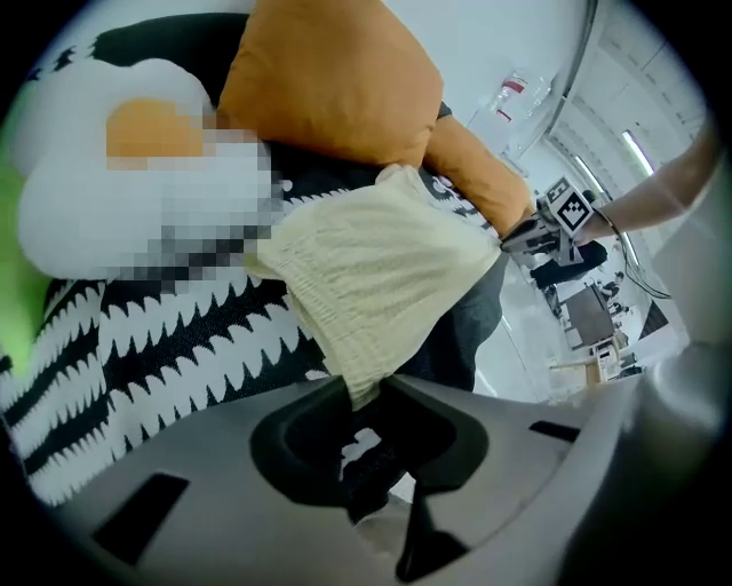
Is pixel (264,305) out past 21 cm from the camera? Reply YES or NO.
NO
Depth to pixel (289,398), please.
The depth is 6.3 cm.
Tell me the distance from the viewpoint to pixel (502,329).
Estimated at 100.6 cm.
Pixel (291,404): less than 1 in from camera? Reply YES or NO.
NO
